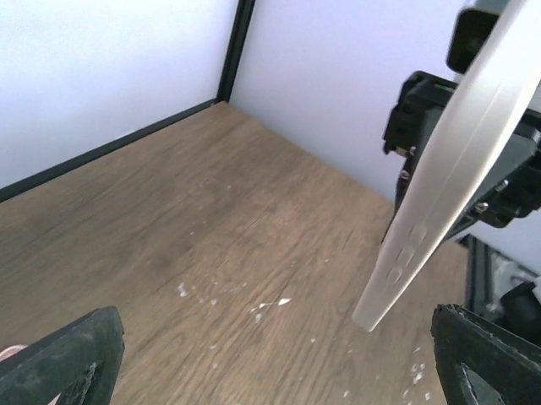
The estimated depth of point column 35, row 121 from the camera is 19.2 in.
In the comparison between point column 414, row 328 and point column 447, row 247, the closer to the camera is point column 414, row 328.
As the crow flies, point column 523, row 318 to point column 230, row 203 is 19.6 in.
Of point column 270, row 269 and point column 508, row 191, the one farther from the camera is point column 270, row 269.
The estimated distance from point column 508, row 191 to point column 35, row 121 is 23.1 in.
distance from point column 447, row 247 to point column 270, row 269 is roughly 17.2 in
Point column 230, row 203 has a depth from the camera of 24.2 in.
